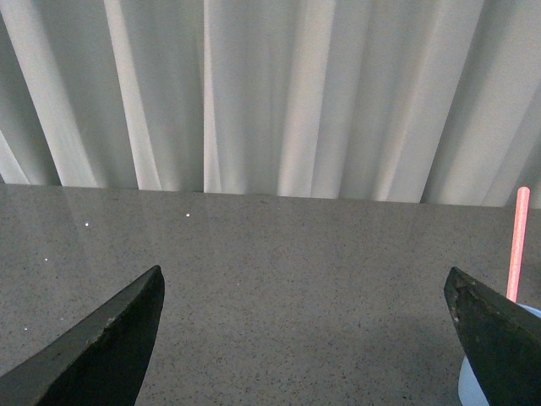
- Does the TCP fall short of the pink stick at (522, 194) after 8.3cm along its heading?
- yes
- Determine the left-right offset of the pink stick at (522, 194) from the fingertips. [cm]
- right 23.4cm
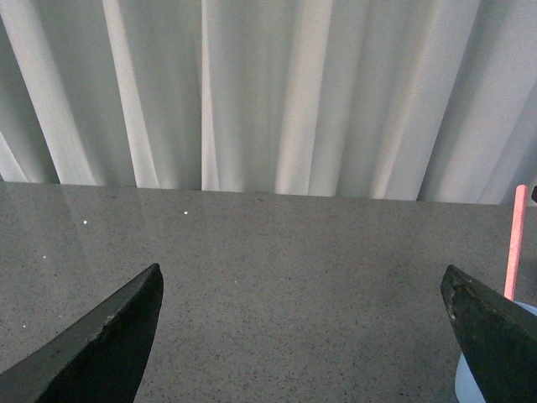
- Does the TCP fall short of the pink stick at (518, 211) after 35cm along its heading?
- no
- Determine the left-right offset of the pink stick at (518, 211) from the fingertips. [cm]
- right 25.3cm
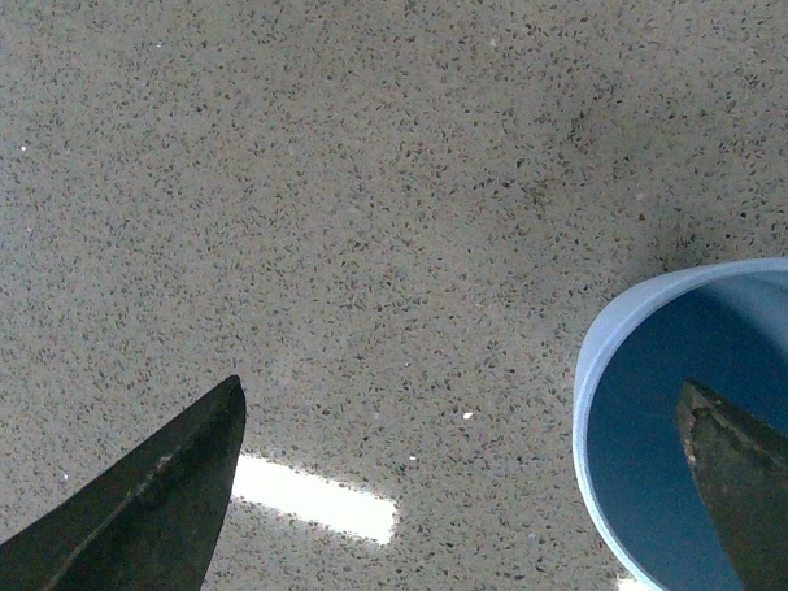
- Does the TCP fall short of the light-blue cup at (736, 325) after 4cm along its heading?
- yes
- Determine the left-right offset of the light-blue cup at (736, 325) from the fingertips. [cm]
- right 11.5cm
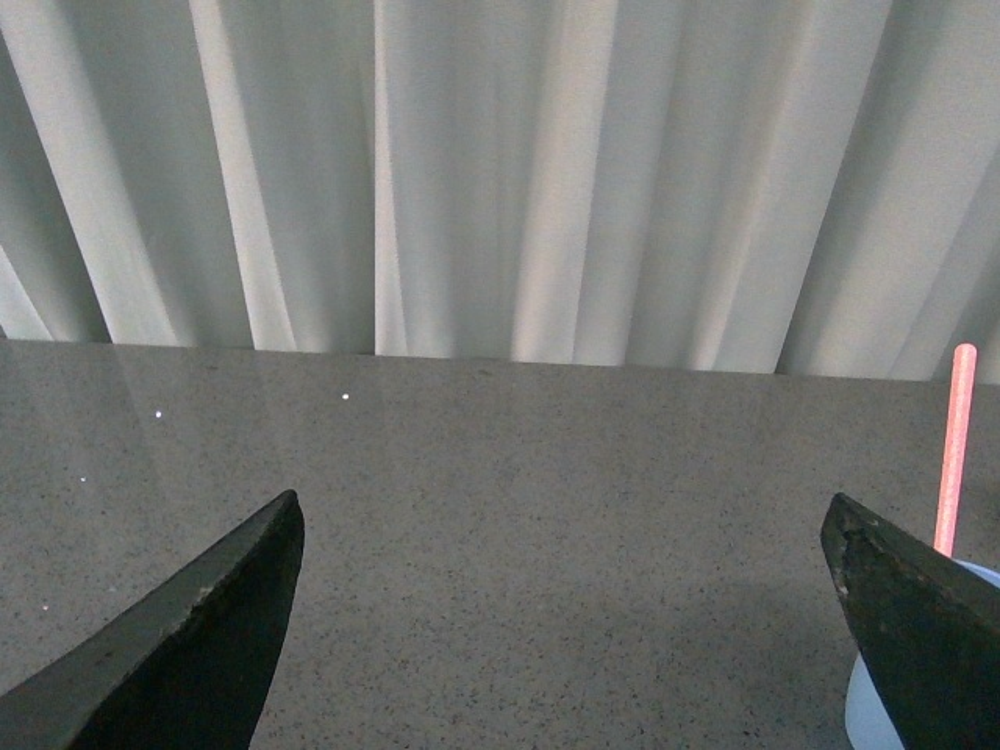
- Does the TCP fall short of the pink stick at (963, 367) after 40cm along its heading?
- no
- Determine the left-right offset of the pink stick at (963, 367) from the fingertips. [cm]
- right 21.3cm
